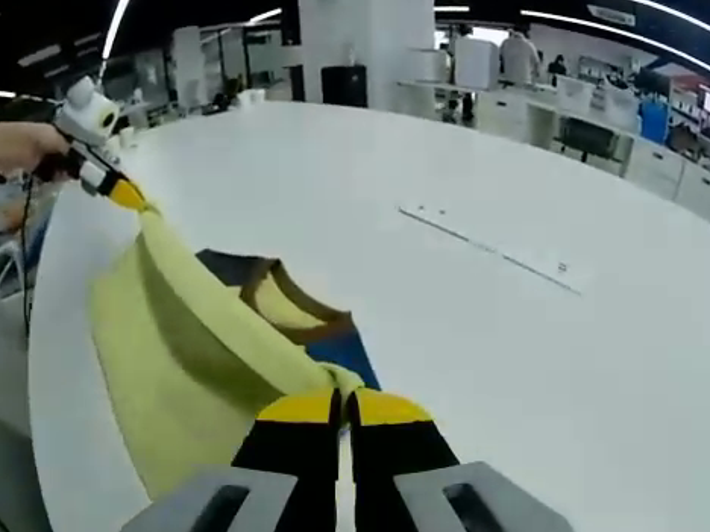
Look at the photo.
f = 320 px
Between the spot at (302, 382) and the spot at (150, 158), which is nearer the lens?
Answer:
the spot at (302, 382)
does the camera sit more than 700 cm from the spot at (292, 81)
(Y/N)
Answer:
N
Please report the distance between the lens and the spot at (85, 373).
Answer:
23.5 cm
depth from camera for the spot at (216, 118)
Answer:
129.4 cm
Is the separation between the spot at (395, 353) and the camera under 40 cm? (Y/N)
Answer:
Y
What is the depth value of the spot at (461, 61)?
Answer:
193.4 cm
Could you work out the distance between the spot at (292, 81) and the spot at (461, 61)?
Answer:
215.7 cm
